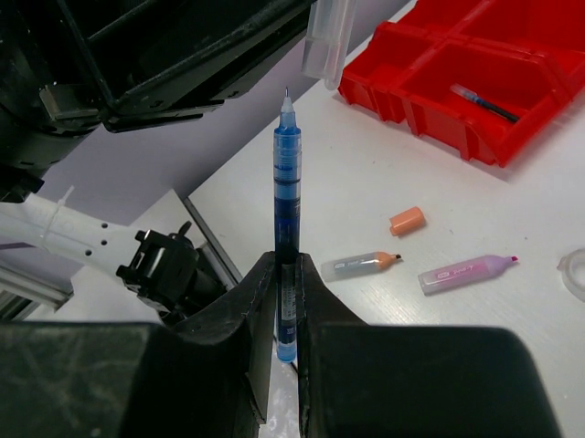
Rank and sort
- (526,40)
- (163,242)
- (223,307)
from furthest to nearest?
(526,40) > (163,242) > (223,307)

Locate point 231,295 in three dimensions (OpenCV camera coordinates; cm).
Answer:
(-1.9, 2.1, 9.7)

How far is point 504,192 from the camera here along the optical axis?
428 mm

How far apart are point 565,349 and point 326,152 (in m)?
0.410

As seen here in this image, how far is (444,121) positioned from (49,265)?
0.725 meters

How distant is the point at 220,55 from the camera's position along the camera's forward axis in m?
0.109

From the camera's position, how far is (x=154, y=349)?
3.3cm

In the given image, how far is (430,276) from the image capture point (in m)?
0.401

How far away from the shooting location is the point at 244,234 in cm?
58.0

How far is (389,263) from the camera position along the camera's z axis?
44.0 cm

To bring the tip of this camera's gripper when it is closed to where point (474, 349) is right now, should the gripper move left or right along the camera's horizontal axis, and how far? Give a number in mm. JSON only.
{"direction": "right", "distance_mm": 22}

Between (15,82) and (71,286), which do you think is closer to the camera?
(15,82)

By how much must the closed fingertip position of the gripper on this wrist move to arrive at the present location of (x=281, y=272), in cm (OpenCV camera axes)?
(-0.1, 0.1, -1.9)

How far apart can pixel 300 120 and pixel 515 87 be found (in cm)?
35.7

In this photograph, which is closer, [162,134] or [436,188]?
[436,188]

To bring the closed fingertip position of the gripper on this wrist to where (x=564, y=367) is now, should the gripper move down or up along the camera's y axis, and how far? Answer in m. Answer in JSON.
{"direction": "down", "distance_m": 0.115}

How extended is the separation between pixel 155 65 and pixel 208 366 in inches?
4.29

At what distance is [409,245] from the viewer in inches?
17.47

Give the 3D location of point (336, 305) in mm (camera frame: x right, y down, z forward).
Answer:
(9, 22, 90)

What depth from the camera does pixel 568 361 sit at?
1.037 ft

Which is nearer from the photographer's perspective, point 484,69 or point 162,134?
point 484,69

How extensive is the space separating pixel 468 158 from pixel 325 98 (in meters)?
0.316

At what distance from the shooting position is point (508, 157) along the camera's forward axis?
426 mm

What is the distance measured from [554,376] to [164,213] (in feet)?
2.091

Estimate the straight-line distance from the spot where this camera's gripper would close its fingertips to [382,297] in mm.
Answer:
302

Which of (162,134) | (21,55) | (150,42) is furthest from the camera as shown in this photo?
(162,134)

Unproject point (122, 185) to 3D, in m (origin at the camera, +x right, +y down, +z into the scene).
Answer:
(-0.334, -0.058, 0.670)
